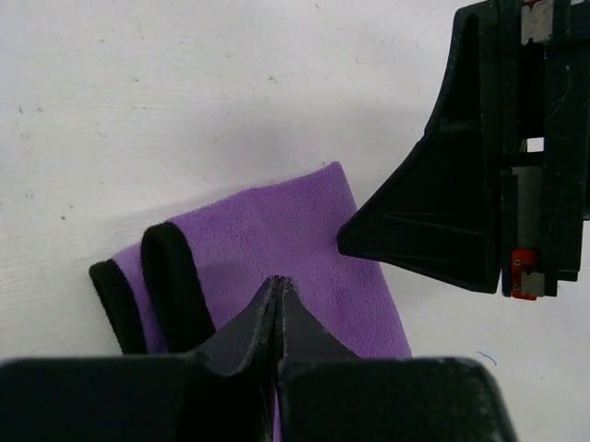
The distance from the camera to the spot at pixel column 33, row 164 is 18cm.
Between the spot at pixel column 512, row 86 and the spot at pixel column 136, row 216, the one that comes first in depth is the spot at pixel column 512, row 86.
From where the picture was taken, the spot at pixel column 75, row 205 is about 18cm away.
Relative to the camera, the spot at pixel column 253, row 263 sits at a depth of 19cm.
The estimated depth of the spot at pixel column 343, row 76 from the camera is 29cm.
The spot at pixel column 135, row 285 has a depth from the camera of 16cm.
